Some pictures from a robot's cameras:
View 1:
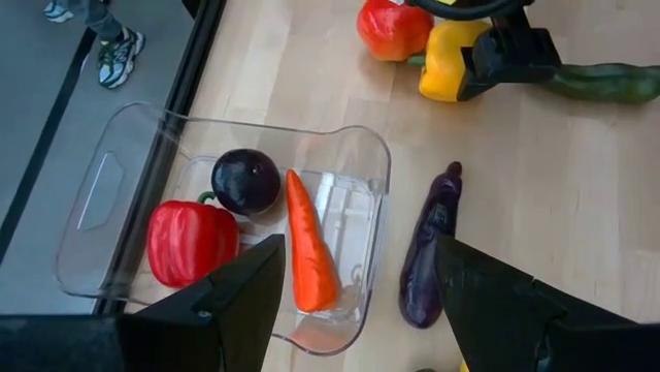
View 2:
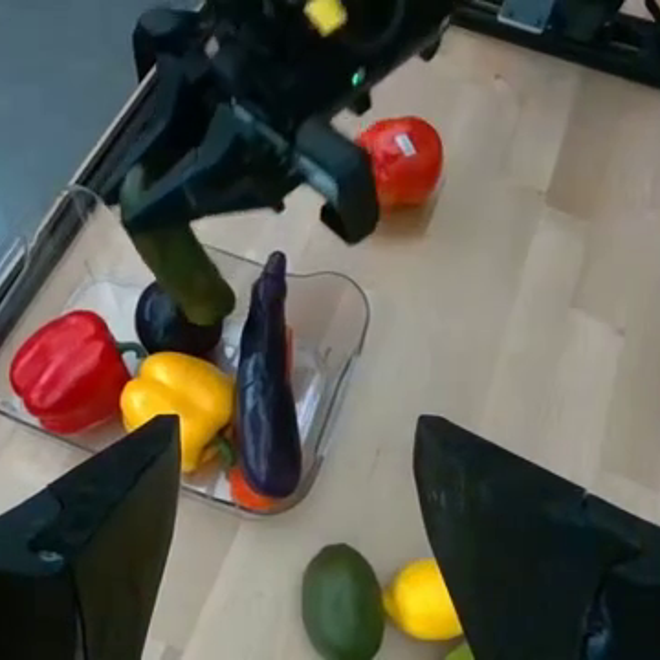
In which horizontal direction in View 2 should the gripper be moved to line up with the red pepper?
Left.
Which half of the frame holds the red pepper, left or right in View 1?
Left.
